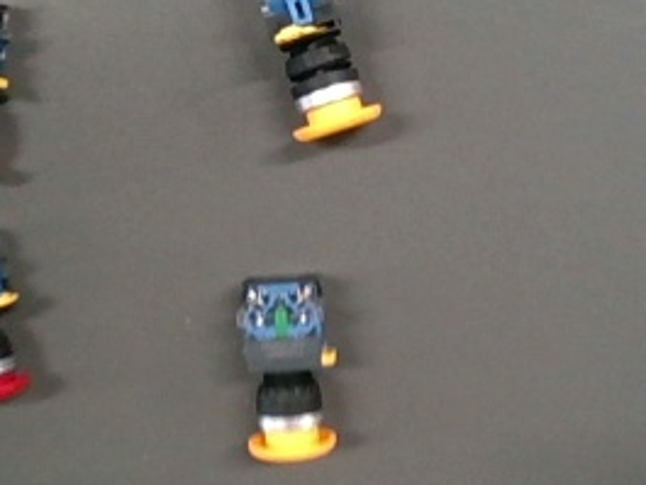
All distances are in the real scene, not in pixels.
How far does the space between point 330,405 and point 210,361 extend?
5.9 centimetres

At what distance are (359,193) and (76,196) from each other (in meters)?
0.128

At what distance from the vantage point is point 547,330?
1.411ft

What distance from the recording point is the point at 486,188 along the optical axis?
0.423 metres

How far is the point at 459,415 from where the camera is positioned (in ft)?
1.430

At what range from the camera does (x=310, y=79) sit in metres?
0.391

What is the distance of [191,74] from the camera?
1.376 ft

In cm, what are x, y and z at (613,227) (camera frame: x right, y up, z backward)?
(13.0, 0.7, -42.4)

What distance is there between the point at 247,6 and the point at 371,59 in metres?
0.060

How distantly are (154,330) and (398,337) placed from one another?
0.112 meters

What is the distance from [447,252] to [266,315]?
0.288ft

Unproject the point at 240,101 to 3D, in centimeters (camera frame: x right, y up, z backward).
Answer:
(-3.7, 6.3, -42.1)

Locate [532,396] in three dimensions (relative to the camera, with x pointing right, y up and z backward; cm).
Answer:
(9.6, -7.1, -43.4)

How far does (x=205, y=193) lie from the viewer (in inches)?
16.78

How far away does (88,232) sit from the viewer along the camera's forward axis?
1.409 ft

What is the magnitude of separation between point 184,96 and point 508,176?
14.9cm

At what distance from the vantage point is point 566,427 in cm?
43.5

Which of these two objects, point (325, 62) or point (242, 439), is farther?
point (242, 439)

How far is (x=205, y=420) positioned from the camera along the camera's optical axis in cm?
43.9

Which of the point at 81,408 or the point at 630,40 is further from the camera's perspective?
the point at 81,408

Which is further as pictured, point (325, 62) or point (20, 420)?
point (20, 420)
